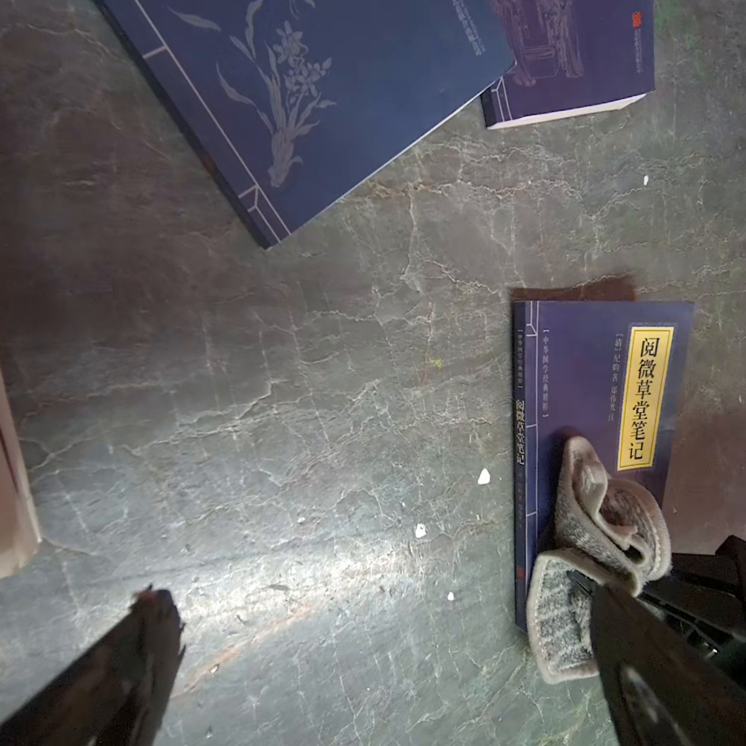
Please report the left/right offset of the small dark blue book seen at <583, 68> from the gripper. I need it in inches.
right 4.7 inches
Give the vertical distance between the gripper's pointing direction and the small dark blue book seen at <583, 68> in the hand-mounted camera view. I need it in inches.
up 5.0 inches
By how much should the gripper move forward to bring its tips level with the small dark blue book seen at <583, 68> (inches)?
9.4 inches
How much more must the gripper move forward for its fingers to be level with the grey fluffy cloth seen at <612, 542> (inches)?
3.7 inches
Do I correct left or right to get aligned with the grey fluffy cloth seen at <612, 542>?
right
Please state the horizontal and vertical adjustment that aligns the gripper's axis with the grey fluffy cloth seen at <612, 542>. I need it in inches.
right 4.6 inches, then down 3.3 inches
